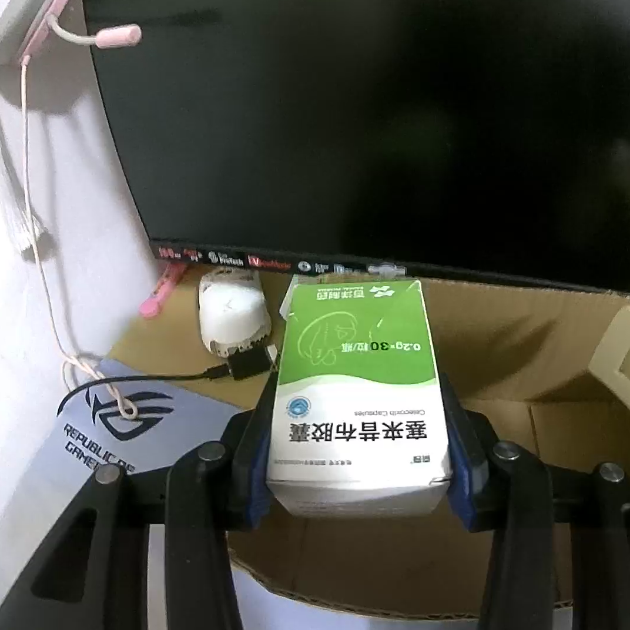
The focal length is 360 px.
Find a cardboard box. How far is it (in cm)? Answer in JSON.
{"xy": [512, 349], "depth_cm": 20.2}
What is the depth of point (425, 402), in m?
0.092
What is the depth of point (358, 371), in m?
0.100
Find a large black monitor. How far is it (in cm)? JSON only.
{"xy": [567, 95], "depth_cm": 11.9}
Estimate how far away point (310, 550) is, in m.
0.160
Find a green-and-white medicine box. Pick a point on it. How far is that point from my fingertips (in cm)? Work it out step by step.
Where the fingertips would meet: at (358, 384), depth ≈ 13.1 cm
Green-and-white medicine box: at (358, 442), depth ≈ 8.4 cm
Ahead = object depth - fingertip depth = 8.4 - 13.1 = -4.7 cm
Right of the fingertips ≈ 0.0 cm
Down from the fingertips ≈ 0.3 cm
Distance = √(ahead² + right² + down²) = √((-4.7)² + 0.0² + 0.3²) = 4.7 cm
